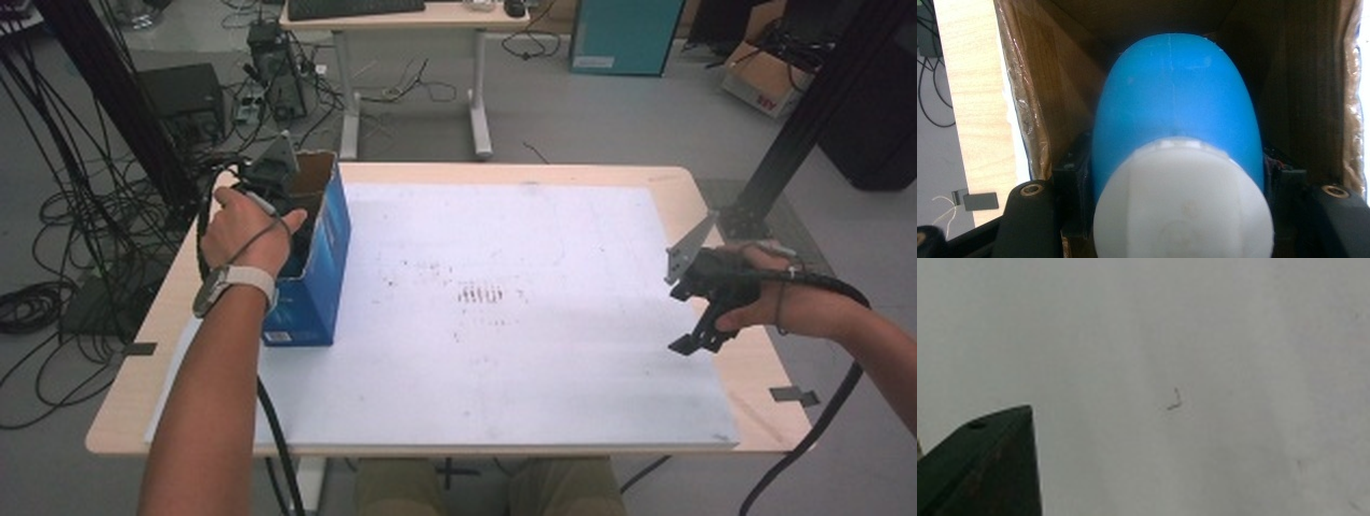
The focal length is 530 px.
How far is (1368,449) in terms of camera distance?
19.8 centimetres

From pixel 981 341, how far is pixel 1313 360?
0.426ft

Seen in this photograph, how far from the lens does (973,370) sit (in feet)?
0.701

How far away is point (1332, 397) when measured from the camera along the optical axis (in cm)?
19.8

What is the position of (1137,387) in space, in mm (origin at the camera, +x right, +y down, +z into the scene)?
(-2, 0, 207)

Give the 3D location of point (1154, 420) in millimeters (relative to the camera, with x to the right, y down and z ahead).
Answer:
(5, 13, 207)

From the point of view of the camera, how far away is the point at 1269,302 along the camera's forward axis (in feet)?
0.654

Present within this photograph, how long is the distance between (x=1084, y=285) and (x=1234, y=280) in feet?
0.189

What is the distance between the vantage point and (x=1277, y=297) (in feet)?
0.653

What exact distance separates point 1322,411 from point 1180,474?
0.201ft

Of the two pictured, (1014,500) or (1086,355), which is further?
(1086,355)

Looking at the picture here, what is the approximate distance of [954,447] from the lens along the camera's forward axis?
0.273 ft

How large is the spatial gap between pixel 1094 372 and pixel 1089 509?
5.5 cm

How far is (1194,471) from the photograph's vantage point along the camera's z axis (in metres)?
0.206

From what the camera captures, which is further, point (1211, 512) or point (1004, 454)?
point (1211, 512)

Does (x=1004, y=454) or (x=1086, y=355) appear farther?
(x=1086, y=355)

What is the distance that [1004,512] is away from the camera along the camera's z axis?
85 mm

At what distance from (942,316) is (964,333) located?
0.011m

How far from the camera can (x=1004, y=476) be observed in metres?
0.085

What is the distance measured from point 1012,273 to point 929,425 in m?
0.068

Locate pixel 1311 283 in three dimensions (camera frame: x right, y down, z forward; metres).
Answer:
(0.065, -0.040, 0.197)
